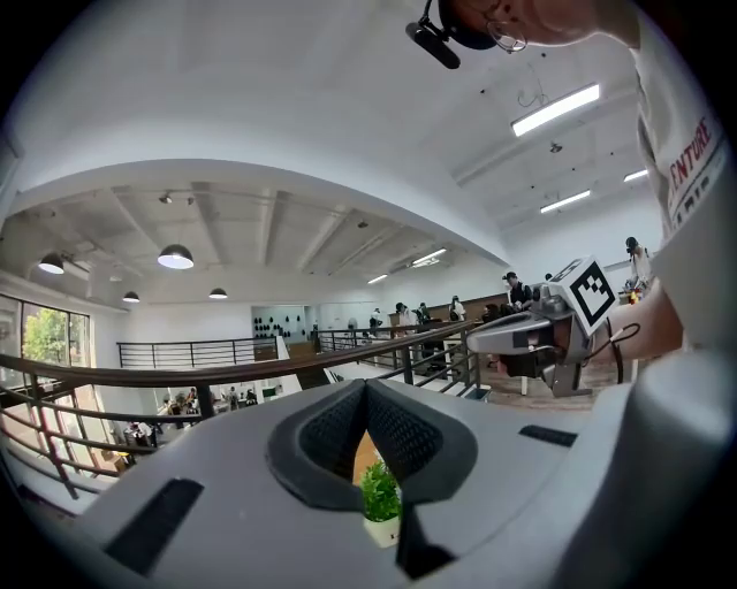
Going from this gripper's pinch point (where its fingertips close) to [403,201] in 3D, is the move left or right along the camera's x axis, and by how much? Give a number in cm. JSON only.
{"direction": "right", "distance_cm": 35.5}

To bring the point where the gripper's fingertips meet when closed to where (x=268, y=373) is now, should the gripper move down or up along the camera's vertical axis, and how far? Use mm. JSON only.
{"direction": "down", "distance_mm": 313}

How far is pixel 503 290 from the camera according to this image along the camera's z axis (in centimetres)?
429.6

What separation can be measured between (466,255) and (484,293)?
4.503 ft

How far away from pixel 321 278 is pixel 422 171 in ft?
17.901

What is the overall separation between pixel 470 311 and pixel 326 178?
5.583m

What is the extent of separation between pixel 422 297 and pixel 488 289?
2.324 metres

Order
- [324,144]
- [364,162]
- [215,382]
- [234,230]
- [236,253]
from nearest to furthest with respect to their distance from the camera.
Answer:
[215,382]
[324,144]
[364,162]
[234,230]
[236,253]

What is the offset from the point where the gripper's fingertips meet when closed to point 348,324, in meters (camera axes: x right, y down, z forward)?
(-0.648, 1.053, 6.191)

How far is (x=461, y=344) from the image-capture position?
1756mm

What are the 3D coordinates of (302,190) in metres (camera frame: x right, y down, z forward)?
(-0.459, -0.759, 1.108)

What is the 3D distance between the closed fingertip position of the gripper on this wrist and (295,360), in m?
0.843

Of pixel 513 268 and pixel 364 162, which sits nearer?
pixel 364 162

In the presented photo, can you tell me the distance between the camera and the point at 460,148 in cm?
211.8

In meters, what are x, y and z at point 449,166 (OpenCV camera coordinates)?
(1.484, -2.285, 2.489)

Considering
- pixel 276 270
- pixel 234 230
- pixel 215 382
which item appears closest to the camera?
pixel 215 382

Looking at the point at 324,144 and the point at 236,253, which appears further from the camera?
the point at 236,253

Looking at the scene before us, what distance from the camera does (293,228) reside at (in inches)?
165.96

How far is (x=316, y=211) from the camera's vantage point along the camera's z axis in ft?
12.036

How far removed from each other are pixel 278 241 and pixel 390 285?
4452mm

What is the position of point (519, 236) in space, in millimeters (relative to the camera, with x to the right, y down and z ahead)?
(4354, -1661, 3832)

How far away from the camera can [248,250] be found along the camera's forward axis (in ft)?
15.152

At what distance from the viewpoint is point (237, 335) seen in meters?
5.227

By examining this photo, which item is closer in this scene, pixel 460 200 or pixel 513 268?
pixel 460 200

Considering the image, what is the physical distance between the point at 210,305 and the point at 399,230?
6526 millimetres

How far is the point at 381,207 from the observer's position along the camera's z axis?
1452 mm

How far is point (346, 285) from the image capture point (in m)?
6.821
